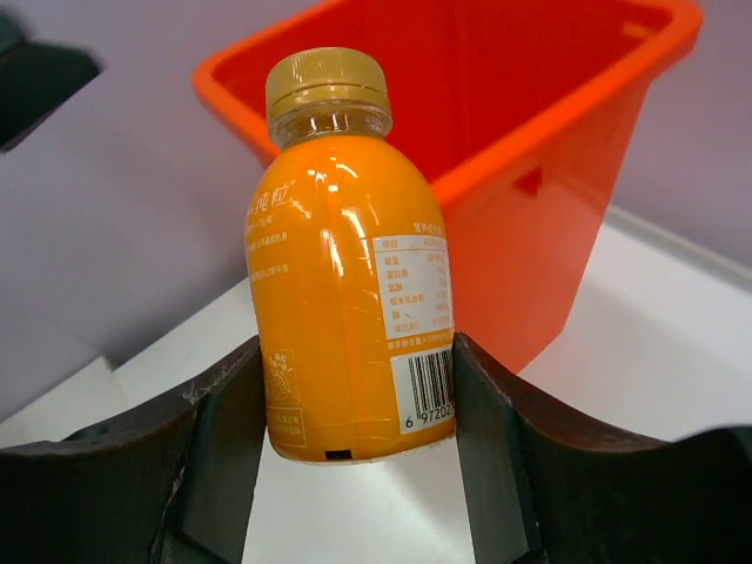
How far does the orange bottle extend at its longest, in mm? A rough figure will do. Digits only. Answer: 118
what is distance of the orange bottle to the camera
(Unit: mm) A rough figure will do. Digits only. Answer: 120
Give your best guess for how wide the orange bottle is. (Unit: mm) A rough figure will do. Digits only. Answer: 58
